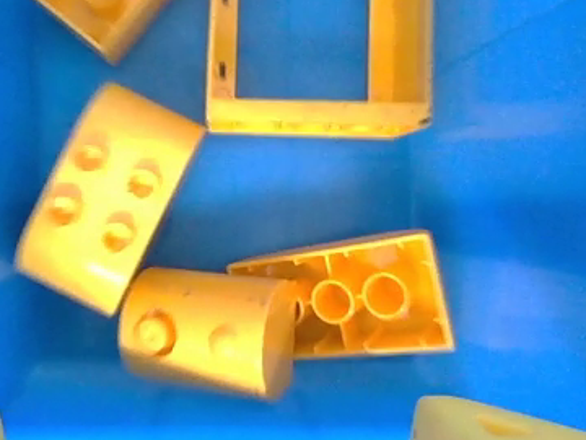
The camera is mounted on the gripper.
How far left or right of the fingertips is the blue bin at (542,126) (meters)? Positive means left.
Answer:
-0.071
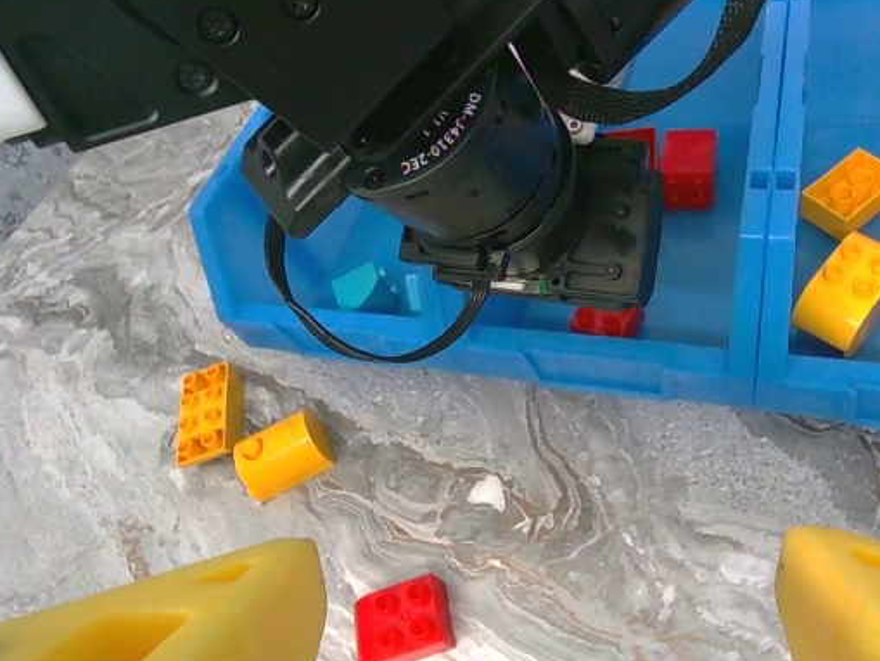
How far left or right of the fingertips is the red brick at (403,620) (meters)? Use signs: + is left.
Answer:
+0.065
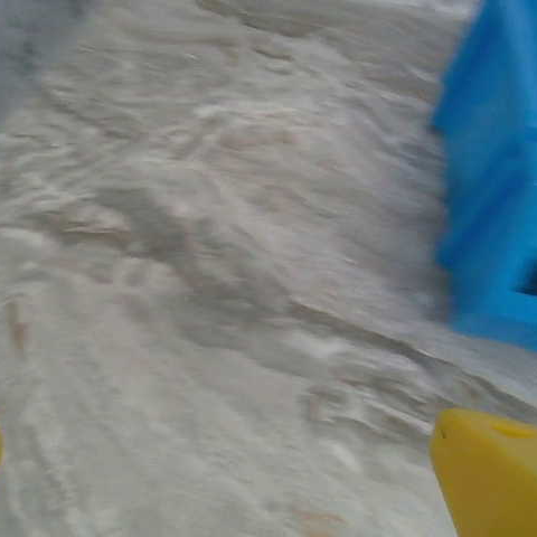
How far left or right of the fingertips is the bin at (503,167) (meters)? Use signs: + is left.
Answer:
-0.150
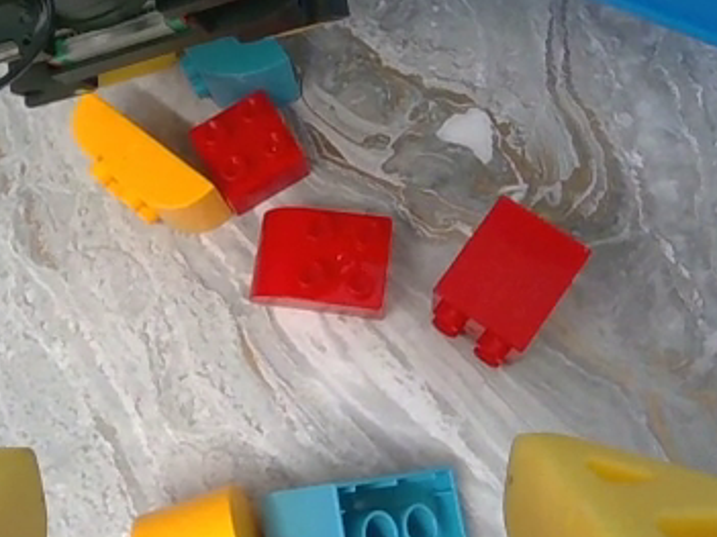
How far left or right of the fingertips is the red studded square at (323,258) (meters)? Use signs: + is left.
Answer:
-0.019
